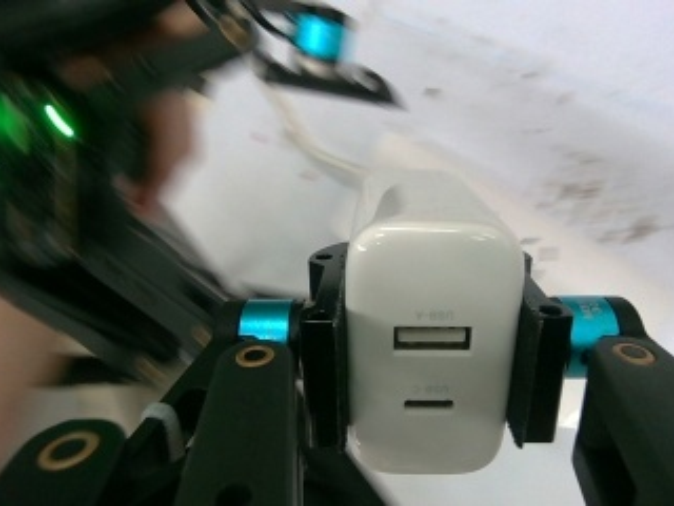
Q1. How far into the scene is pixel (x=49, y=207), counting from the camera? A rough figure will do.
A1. Approx. 135 millimeters

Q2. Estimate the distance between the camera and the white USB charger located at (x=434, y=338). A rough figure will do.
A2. Approx. 82 millimeters

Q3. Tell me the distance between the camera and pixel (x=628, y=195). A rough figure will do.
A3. Approx. 242 millimeters

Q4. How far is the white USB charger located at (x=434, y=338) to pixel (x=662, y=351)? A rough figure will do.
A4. Approx. 36 millimeters

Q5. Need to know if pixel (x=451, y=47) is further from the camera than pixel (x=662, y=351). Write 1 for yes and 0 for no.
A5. 1

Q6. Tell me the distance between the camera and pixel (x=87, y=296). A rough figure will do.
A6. Approx. 147 millimeters

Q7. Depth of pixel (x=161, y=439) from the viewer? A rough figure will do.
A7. Approx. 65 millimeters

